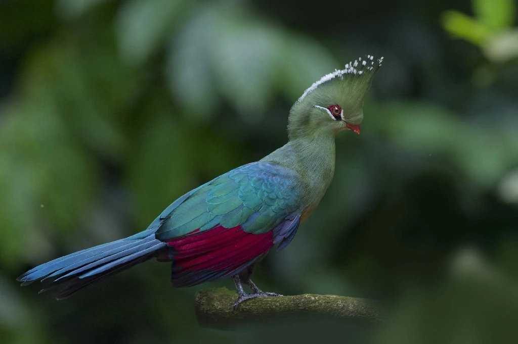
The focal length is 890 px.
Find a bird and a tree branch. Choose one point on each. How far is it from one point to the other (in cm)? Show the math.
Bird: pixel (234, 202), depth ≈ 93.4 cm
Tree branch: pixel (278, 307), depth ≈ 92.1 cm
Difference in the image plane ≈ 11.8 cm
Depth difference = 93.4 - 92.1 = 1.3 cm
Distance = sqrt(difference in the image plane^2 + depth difference^2) = sqrt(11.8^2 + 1.3^2) = 11.9 cm
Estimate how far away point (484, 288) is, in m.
0.565
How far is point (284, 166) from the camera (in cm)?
96.8
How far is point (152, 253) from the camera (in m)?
0.884
